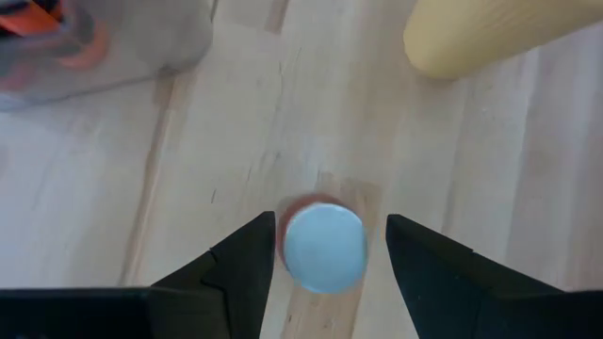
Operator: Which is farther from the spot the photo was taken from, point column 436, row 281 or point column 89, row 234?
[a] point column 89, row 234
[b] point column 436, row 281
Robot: [a]
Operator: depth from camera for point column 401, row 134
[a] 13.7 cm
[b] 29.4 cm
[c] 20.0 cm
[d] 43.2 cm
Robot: [c]
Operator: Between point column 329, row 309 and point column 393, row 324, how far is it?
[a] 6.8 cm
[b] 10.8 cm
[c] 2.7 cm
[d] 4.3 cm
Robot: [d]
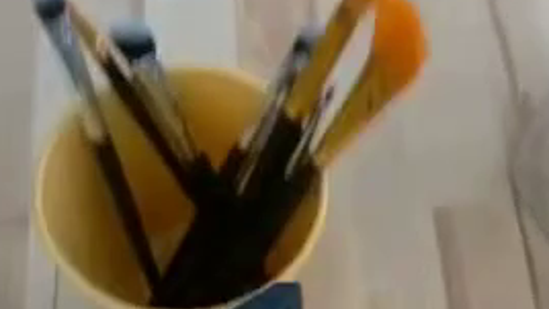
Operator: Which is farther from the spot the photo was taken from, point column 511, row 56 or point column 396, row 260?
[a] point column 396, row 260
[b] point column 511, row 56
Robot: [b]
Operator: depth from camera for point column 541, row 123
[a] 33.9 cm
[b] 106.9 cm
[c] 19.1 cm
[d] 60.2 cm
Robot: [a]
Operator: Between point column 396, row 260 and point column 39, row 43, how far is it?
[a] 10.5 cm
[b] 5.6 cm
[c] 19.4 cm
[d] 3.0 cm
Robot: [c]
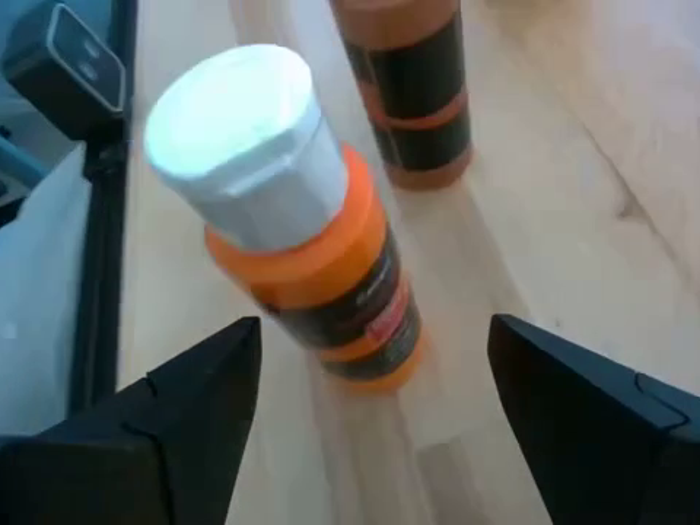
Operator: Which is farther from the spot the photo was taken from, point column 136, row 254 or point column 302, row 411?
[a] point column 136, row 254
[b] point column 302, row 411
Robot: [a]
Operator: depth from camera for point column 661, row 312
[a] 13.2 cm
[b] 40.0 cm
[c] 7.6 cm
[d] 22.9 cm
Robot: [a]
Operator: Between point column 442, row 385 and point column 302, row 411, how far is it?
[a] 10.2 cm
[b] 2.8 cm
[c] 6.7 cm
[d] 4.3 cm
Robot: [d]
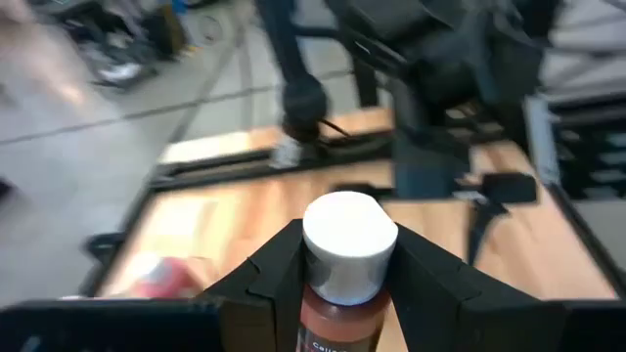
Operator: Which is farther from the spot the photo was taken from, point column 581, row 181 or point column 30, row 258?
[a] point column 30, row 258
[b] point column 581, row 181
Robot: [a]
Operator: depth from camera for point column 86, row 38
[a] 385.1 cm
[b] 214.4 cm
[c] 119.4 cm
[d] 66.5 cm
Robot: [a]
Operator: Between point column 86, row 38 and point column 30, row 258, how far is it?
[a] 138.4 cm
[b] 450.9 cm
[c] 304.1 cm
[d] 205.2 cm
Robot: [c]
